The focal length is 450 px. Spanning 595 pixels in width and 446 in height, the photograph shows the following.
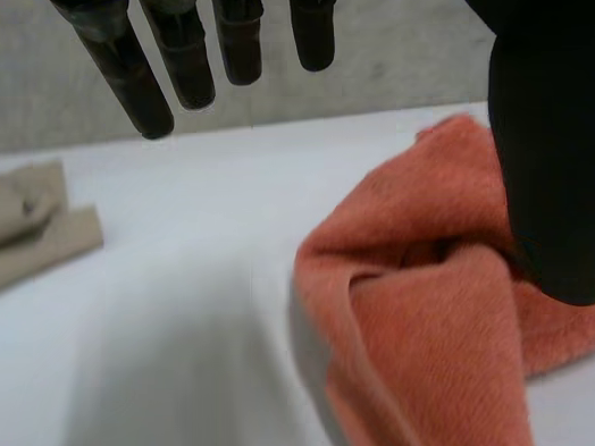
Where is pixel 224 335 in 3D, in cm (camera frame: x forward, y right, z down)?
(23.9, -3.9, 6.0)

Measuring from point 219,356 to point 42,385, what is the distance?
0.082 metres

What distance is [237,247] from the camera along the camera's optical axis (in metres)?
0.325

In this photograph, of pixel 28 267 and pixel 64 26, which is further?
pixel 64 26

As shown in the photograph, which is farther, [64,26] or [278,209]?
[64,26]

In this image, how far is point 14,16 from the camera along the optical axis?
0.571 meters

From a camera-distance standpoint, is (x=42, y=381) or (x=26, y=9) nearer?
(x=42, y=381)

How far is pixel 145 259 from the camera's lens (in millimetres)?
316

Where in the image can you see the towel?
[436, 336]

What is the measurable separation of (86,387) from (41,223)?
154mm

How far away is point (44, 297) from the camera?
10.98 inches

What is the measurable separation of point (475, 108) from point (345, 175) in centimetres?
44.6

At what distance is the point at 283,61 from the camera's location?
68.9 centimetres

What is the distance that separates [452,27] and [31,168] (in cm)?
66.7

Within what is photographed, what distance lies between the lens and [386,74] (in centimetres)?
74.7

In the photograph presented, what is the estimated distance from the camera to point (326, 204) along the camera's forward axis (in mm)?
388

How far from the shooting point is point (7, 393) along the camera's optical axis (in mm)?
212

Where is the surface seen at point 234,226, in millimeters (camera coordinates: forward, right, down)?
(358, -49, 3)
